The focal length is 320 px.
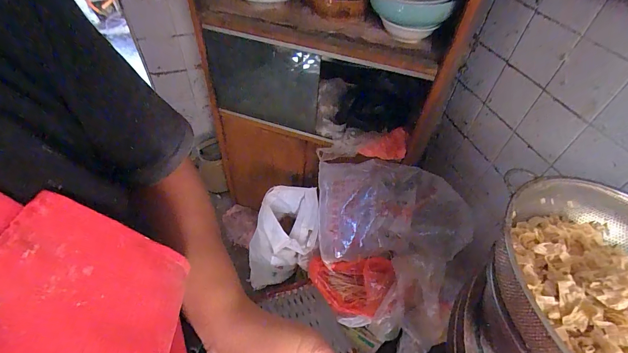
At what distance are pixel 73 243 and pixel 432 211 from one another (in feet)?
3.329

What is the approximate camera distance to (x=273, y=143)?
1.255m

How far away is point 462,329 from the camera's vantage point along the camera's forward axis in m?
0.494

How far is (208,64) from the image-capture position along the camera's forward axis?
116.4 cm

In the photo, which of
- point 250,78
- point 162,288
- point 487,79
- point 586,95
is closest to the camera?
point 162,288

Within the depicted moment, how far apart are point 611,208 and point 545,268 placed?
0.170 m

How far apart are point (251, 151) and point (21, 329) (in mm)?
1218

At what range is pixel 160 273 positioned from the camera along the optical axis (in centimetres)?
20.9

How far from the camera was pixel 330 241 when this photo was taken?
1.155 meters

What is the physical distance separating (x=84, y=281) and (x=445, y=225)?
1.026 meters

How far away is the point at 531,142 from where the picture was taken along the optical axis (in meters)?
0.996

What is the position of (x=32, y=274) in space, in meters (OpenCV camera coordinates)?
(-0.134, 0.047, 0.150)

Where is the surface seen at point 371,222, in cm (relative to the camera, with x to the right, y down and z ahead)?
(19.8, 15.7, 108.6)

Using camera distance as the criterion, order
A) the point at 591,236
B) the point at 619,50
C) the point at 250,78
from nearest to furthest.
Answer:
the point at 591,236
the point at 619,50
the point at 250,78

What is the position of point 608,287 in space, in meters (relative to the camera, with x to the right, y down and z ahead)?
(0.310, 0.117, 0.333)

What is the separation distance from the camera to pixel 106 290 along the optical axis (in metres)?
0.176

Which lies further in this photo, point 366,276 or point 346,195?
point 346,195

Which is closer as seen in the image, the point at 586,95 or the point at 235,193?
the point at 586,95

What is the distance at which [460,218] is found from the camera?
1007mm

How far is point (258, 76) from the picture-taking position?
1.168 metres

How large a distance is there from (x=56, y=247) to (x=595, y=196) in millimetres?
599

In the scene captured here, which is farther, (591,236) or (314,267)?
(314,267)

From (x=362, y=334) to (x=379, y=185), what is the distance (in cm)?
51.7
